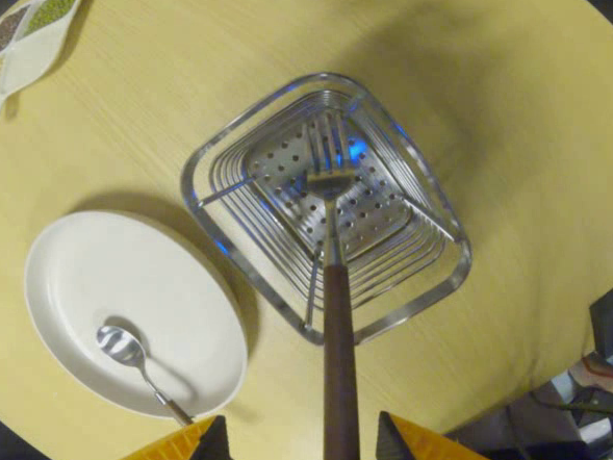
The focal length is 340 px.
**Estimate depth: point (291, 397). In inches, please.**
10.1in.

**Estimate depth: point (163, 81). In inches, please.**
7.8in.

**Estimate depth: point (222, 168). In inches, please.**
8.2in.

**Estimate depth: point (289, 161). In inches, please.**
8.0in.

**Estimate depth: point (296, 428). In inches, please.**
10.5in.

